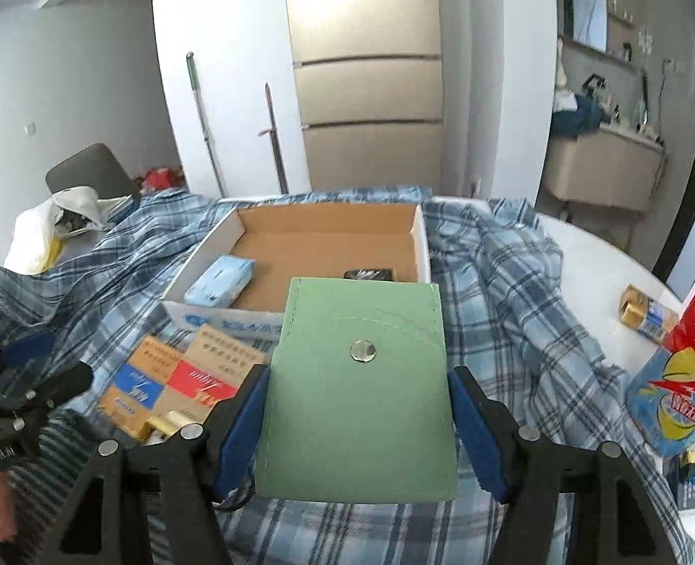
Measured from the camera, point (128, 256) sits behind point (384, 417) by 29 centimetres.
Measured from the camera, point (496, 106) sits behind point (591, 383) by 86 centimetres.
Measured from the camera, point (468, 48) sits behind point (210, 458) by 108 centimetres.
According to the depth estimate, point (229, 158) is 163 centimetres from the camera.
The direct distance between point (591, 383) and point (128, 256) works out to 56 centimetres.
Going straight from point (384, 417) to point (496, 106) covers 134 centimetres.
